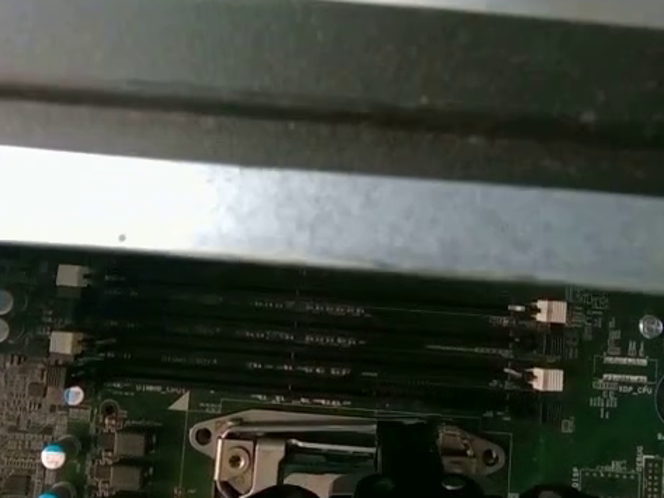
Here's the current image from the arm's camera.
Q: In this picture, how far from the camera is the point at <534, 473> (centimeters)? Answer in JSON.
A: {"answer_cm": 18.0}
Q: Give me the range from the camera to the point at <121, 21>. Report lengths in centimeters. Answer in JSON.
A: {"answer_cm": 3.9}
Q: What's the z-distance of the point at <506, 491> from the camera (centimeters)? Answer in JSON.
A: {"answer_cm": 18.0}
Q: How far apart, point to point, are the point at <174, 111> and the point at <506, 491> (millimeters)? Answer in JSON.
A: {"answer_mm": 180}
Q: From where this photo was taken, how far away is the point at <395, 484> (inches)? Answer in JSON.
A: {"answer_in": 4.4}
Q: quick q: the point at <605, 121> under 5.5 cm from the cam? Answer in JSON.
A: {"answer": true}
